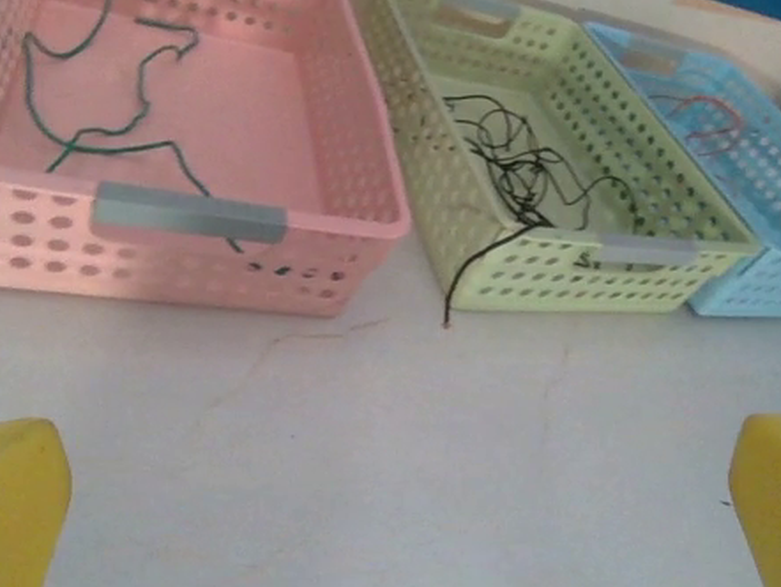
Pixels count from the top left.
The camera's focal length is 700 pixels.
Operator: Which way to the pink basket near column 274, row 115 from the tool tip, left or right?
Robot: Left.
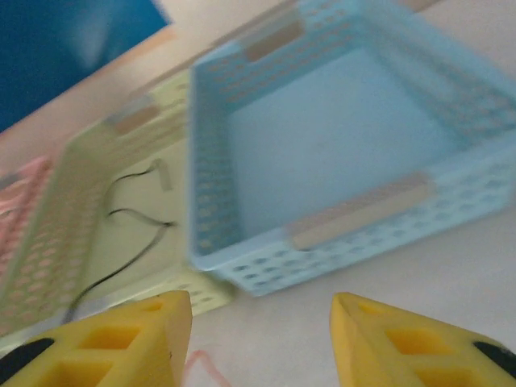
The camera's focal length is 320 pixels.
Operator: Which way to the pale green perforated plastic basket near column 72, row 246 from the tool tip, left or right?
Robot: Left.
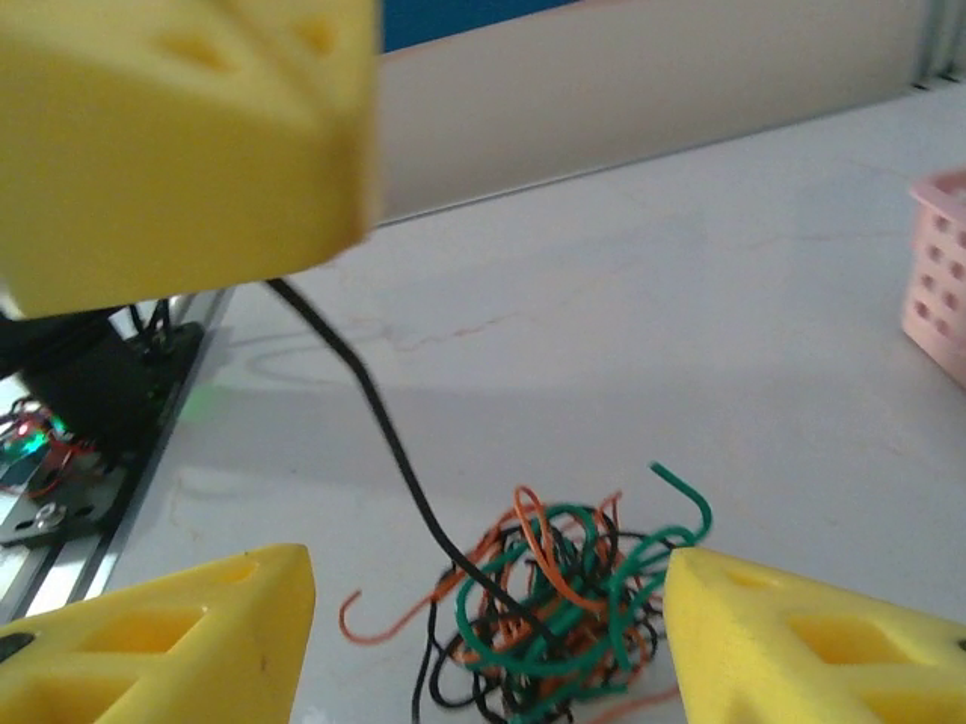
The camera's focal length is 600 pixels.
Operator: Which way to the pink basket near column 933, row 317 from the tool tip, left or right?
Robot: Right.
